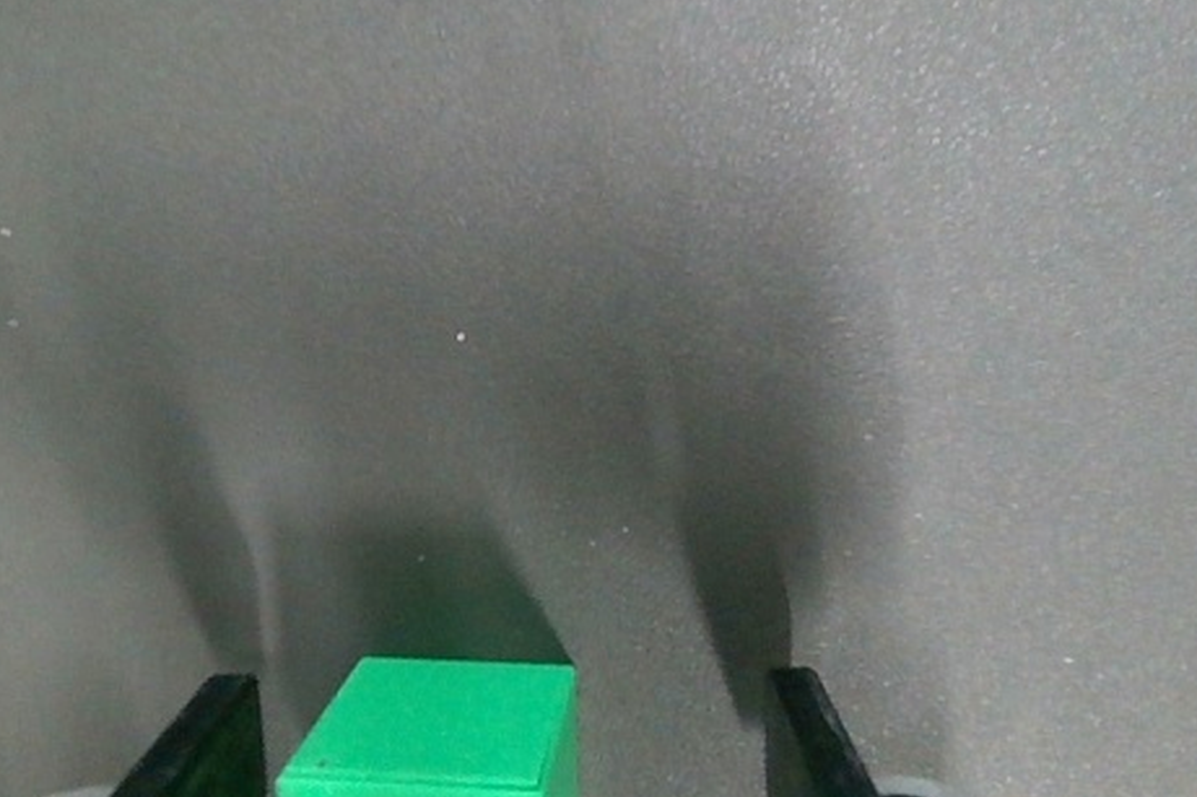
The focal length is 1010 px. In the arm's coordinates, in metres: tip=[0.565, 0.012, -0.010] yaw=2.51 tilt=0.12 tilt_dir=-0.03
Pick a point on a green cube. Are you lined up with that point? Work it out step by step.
Green cube: pixel (429, 787)
Where the gripper would land: (516, 749)
Gap right in the image ≈ -0.004 m
Gap up in the image ≈ 0.016 m (measured parallel to the ground, though from here the point appears below the landing spot)
Image right, in the arm's axes = (cos(yaw), sin(yaw)) = (cos(2.51), sin(2.51)) = (-0.807, 0.590)
Image up, in the arm's axes = (-sin(yaw), cos(yaw)) = (-0.590, -0.807)
Move = gap right · image right + gap up · image up = -0.004 · (-0.807, 0.590) + 0.016 · (-0.590, -0.807) = (-0.006, -0.015) m
Goal = tip + move = (0.565, 0.012) + (-0.006, -0.015) = (0.559, -0.003) m
Distance to move = √((-0.006)² + (-0.015)²) = 0.016 m
Lined up (within 0.02 m)? 0.016 < 0.02, so yes
